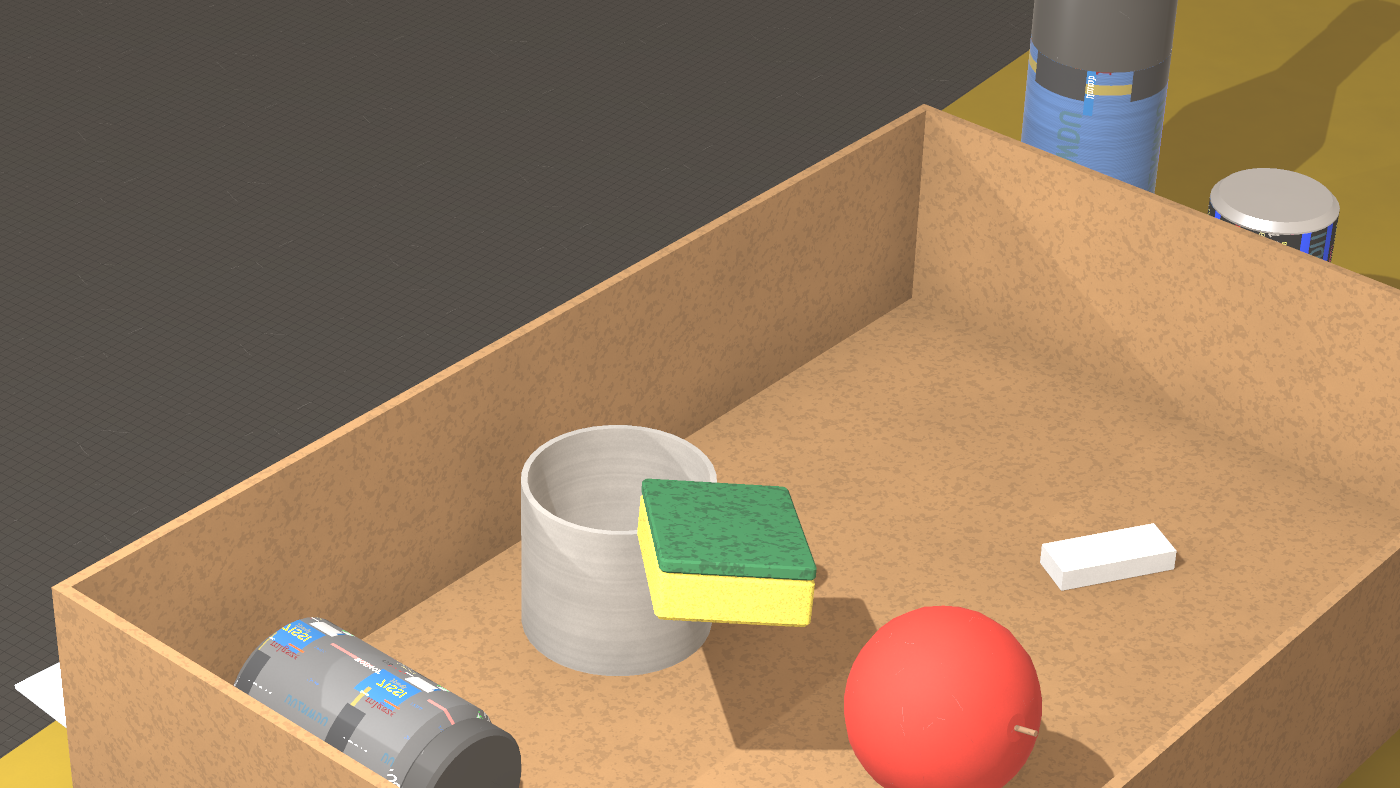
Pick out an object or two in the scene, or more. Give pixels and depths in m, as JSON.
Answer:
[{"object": "mug", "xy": [598, 569], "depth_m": 1.372}, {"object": "block", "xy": [1107, 556], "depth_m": 1.474}]

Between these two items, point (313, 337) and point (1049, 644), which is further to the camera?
point (313, 337)

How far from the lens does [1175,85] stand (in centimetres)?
194.6

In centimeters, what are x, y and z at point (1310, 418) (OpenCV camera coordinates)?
(31.1, 1.2, 155.1)

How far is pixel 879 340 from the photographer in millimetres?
1662

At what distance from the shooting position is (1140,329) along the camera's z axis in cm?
160.1

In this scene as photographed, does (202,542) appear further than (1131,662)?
No

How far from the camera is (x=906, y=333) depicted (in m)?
1.669

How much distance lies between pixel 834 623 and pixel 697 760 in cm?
12.3

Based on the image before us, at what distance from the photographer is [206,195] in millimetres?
3257

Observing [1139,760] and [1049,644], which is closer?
[1139,760]

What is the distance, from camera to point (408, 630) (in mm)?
1429

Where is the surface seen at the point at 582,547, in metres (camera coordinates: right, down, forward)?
(-0.053, 0.069, 1.368)

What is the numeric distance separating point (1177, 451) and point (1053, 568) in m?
0.139

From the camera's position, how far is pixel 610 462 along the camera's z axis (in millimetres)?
1445

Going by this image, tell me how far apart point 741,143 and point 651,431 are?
6.500 feet

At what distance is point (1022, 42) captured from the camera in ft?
11.905

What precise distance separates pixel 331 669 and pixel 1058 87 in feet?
1.847
